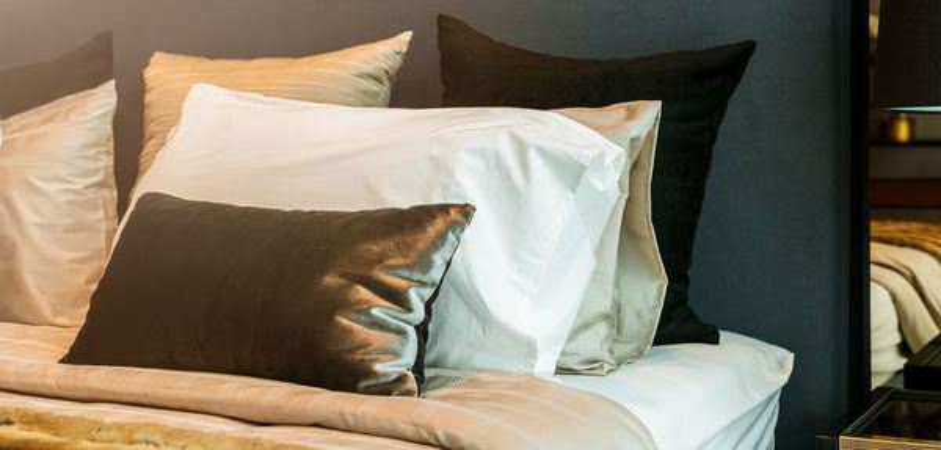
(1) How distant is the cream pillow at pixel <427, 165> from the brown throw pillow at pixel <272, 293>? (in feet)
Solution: Roughly 1.1 ft.
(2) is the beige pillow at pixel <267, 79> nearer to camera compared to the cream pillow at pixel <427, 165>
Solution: No.
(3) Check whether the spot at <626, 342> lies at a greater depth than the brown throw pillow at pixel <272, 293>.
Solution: Yes.
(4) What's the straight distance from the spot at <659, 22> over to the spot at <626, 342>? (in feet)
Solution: Roughly 2.3 ft.
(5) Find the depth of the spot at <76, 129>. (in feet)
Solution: Roughly 9.4 ft.
